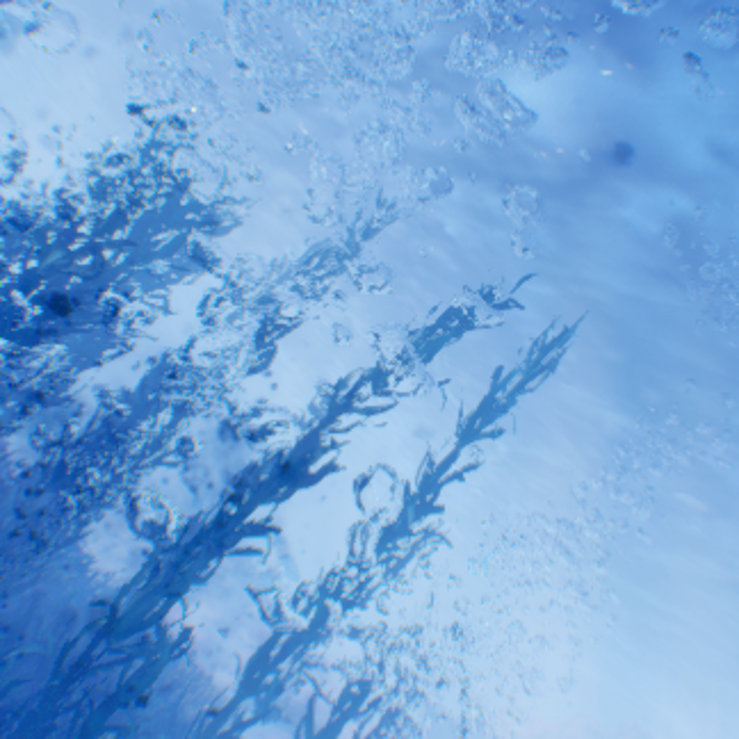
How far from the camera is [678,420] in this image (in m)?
18.4

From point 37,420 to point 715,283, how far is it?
88.3 ft

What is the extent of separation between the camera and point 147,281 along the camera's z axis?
530 inches

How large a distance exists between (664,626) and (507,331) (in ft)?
61.2

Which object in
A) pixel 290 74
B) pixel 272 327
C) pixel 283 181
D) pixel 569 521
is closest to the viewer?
pixel 272 327

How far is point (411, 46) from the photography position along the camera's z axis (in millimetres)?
15163

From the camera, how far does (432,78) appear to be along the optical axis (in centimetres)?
1545

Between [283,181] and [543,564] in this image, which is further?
[543,564]

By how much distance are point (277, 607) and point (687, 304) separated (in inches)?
967

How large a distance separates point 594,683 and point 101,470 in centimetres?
5396

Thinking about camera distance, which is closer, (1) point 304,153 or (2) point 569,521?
(1) point 304,153

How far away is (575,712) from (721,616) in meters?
11.1

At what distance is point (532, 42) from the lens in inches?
491

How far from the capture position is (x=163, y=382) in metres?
14.6

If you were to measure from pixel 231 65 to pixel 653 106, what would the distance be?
14.9 meters

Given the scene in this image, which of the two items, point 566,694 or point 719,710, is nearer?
point 719,710

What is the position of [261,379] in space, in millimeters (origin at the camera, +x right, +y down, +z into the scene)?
(-8510, 599, 62422)

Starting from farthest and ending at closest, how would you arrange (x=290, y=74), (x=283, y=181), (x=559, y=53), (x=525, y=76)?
(x=283, y=181) → (x=290, y=74) → (x=525, y=76) → (x=559, y=53)

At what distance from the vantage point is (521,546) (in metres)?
40.5

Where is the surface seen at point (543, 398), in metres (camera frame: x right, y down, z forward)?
(5.85, 0.88, 23.59)

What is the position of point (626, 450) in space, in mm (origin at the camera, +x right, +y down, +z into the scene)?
(8030, 2464, 21979)

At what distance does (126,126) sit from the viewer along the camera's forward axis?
35708 millimetres

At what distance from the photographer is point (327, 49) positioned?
58.0ft
